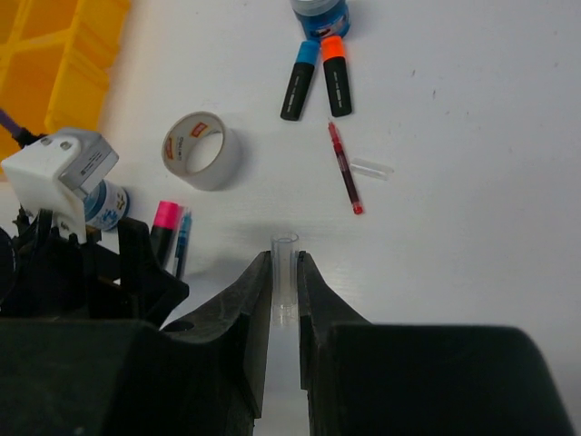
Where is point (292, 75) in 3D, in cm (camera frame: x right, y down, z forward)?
(-0.7, -17.1, 43.7)

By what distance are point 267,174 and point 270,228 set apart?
66 mm

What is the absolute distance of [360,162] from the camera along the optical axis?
396 millimetres

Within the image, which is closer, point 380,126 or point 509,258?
point 509,258

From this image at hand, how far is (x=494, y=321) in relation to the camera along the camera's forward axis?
317 mm

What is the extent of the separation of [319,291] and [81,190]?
0.198 m

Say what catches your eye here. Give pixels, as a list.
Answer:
- clear cap (285, 242)

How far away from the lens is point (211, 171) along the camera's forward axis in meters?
0.406

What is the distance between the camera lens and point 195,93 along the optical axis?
0.494m

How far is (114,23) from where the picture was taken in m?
0.559

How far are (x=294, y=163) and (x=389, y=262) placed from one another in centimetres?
15.8

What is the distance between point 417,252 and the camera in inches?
13.86

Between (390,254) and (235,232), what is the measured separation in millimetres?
176

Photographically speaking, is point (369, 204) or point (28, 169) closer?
point (28, 169)

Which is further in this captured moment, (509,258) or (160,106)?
(160,106)

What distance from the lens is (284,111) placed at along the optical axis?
1.410 feet

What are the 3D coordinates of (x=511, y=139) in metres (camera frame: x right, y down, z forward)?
(0.216, -0.077, 0.357)

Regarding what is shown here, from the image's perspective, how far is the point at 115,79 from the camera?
0.549 meters
